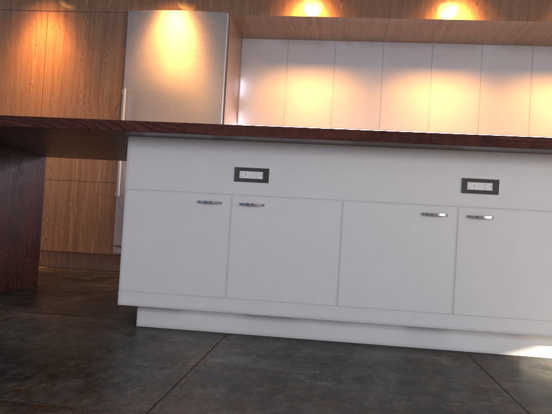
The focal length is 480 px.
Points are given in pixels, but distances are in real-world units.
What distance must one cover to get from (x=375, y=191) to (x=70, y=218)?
3.40 metres

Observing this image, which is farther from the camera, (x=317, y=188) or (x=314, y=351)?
(x=317, y=188)

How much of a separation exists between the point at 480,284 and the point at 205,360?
1.23 metres

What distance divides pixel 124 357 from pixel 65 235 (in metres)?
3.13

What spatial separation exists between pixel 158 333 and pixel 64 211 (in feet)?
9.36

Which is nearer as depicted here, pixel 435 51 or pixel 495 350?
pixel 495 350

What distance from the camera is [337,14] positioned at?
4.33 meters

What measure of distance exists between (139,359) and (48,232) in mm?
3266

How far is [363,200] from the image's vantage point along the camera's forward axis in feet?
7.15

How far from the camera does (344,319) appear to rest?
2176 mm

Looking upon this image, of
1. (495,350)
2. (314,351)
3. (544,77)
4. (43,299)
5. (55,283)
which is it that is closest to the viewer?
(314,351)

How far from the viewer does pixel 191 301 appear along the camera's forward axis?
2.24 m

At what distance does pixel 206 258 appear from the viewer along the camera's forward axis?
2232 mm

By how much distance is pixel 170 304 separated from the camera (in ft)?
7.36

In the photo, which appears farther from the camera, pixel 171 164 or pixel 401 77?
pixel 401 77

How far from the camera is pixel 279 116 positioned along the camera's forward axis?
4.90m

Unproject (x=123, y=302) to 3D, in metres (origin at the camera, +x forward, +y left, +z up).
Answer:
(2.26, 0.82, -0.40)

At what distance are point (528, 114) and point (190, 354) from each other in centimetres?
420

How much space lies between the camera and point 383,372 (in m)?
1.79

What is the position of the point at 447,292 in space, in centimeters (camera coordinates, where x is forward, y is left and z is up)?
(214, -68, -34)

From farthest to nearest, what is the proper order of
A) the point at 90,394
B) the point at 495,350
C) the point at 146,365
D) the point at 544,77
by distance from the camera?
the point at 544,77 > the point at 495,350 > the point at 146,365 > the point at 90,394

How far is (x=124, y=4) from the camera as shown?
4495 mm

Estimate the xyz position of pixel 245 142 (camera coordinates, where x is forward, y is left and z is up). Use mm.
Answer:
(2228, 237, 352)
